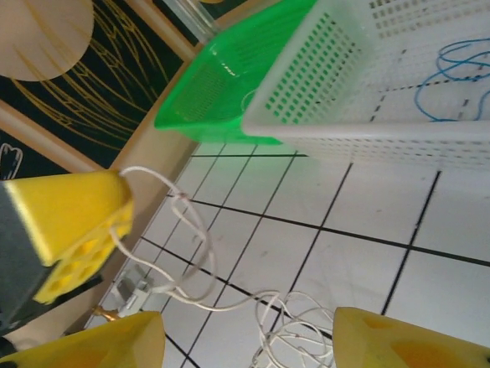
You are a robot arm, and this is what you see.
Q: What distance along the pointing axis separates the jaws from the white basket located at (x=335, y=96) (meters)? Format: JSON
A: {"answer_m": 0.396}
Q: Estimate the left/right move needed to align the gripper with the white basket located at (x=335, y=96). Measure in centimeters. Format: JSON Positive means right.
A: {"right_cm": 12.6}
